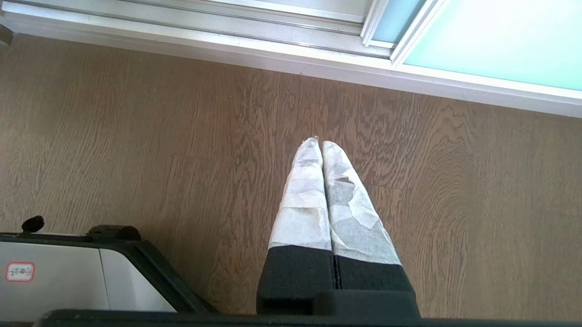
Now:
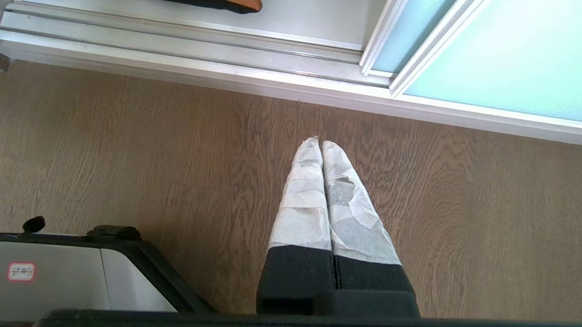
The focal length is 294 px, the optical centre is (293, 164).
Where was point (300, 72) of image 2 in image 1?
[302, 44]
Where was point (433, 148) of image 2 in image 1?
[433, 120]
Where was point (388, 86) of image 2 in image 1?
[389, 57]
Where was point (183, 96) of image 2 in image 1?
[185, 70]
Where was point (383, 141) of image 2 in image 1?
[384, 114]
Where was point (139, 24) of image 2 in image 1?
out of view
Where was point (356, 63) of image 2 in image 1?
[357, 35]
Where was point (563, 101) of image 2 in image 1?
[562, 67]
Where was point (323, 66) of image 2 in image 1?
[325, 38]
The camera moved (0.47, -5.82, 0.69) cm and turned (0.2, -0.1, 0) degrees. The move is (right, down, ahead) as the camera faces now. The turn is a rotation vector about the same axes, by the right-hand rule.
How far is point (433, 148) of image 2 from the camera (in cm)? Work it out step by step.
Match in image 1: (433, 120)
Lens distortion: small
Corrected for the turn = (433, 120) rotated by (-0.2, 0.1, 0) degrees = (434, 121)
Shift in y = 121 - 148 = -27 px
Pixels from centre = 121 - 164 = -43 px
Depth = (focal length * move down - pixels from centre * move ahead) / shift = (294 * (-5.82) - (-43) * 0.69) / (-27) = (-1711.08 - (-29.67)) / (-27) = -1681.41 / (-27) = 62.3 cm
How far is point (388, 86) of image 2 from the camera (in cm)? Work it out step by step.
Match in image 1: (389, 57)
Lens distortion: small
Corrected for the turn = (389, 57) rotated by (-0.2, 0.1, 0) degrees = (389, 58)
Shift in y = 58 - 86 = -28 px
Pixels from centre = 58 - 164 = -106 px
Depth = (focal length * move down - pixels from centre * move ahead) / shift = (294 * (-5.82) - (-106) * 0.69) / (-28) = (-1711.08 - (-73.14)) / (-28) = -1637.94 / (-28) = 58.5 cm
